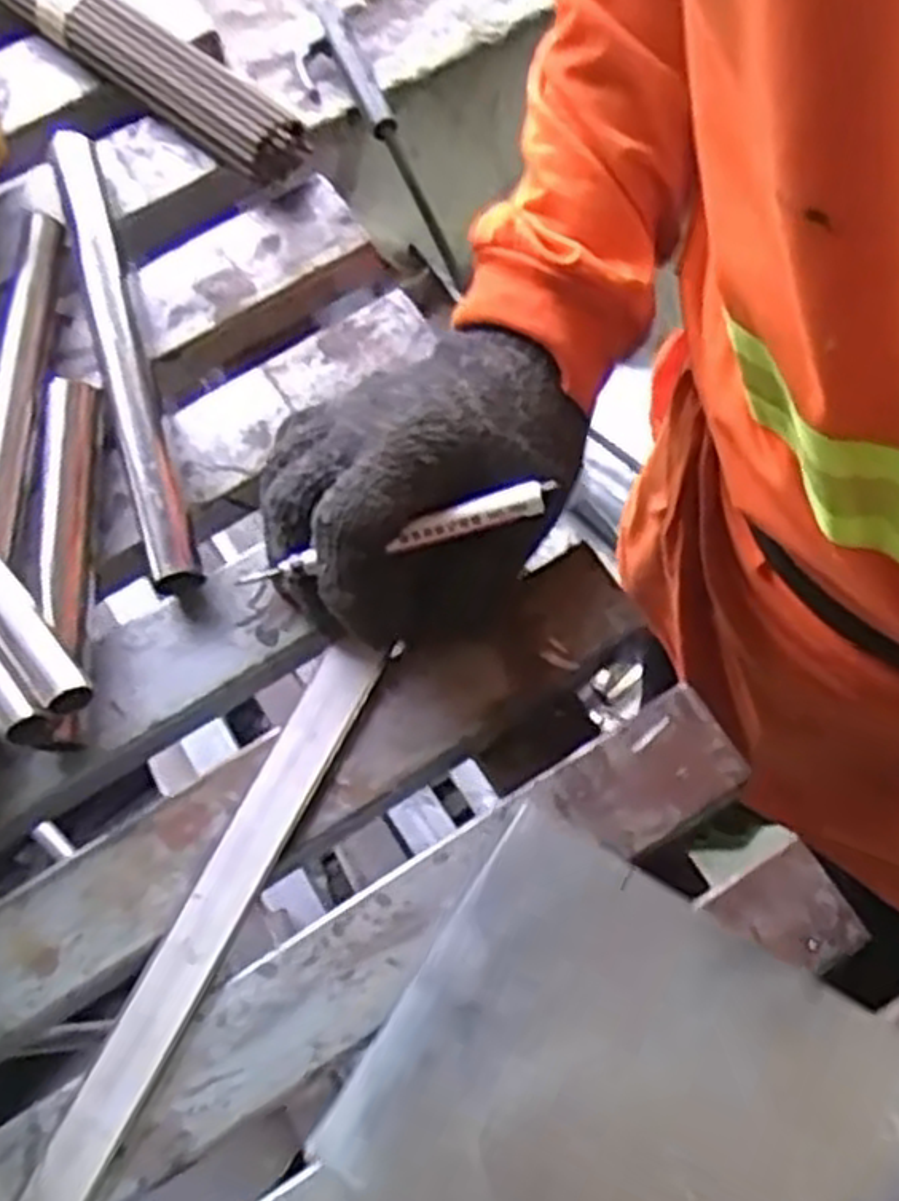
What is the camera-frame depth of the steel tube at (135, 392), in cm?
47.3
